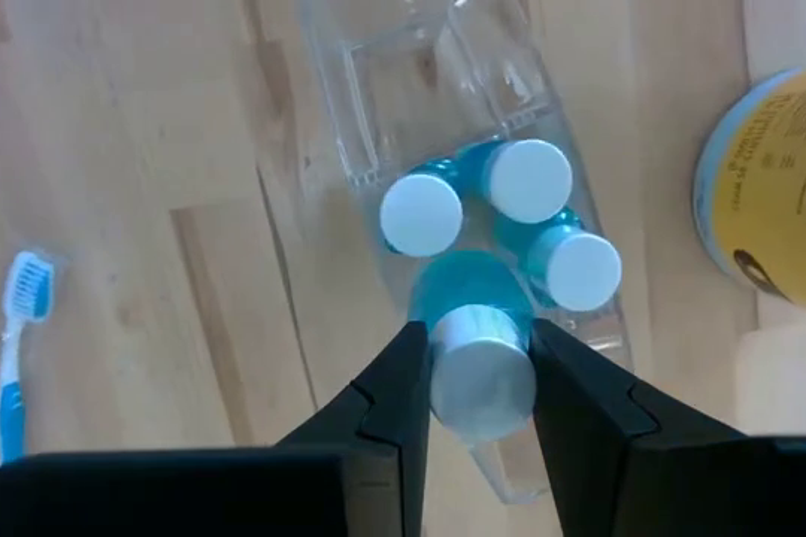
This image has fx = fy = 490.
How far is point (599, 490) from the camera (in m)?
0.070
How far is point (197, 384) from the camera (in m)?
0.240
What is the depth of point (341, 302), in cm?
23.6
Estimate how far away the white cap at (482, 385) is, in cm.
10.1
